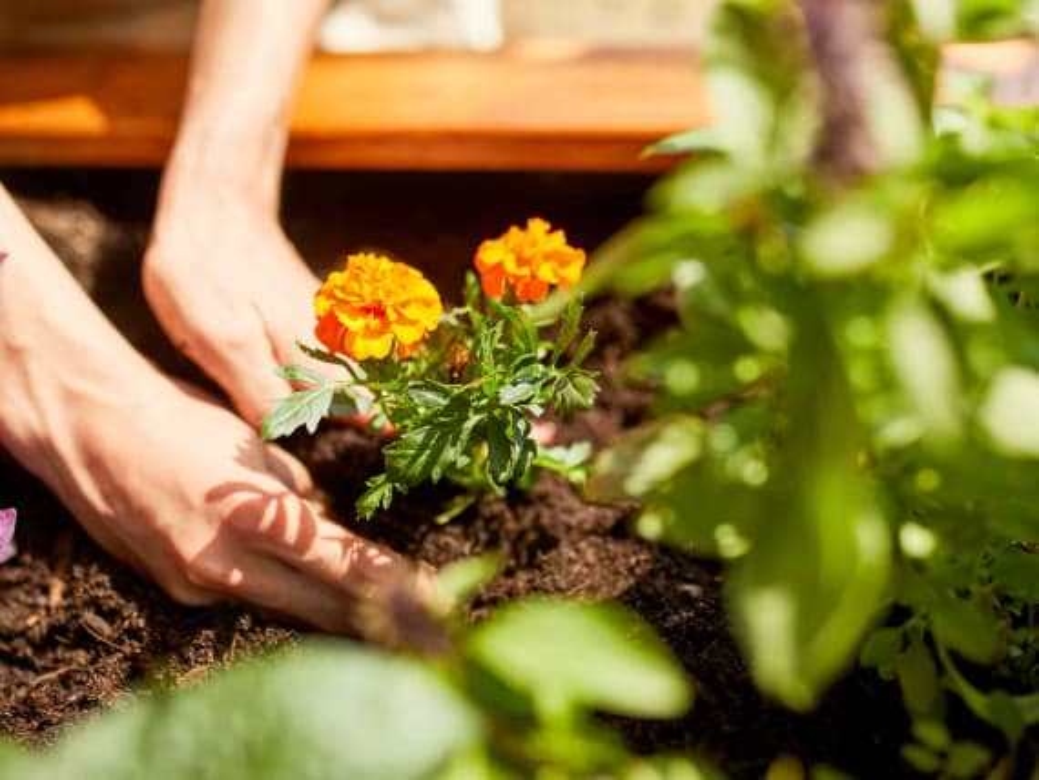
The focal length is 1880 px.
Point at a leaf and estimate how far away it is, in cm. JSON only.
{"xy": [813, 540], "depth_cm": 61.3}
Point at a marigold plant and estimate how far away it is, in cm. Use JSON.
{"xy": [449, 369], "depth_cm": 86.9}
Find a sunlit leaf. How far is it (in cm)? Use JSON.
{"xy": [582, 660], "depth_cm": 58.6}
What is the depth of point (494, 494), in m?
0.91
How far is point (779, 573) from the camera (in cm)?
62.0
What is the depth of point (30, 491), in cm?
98.8
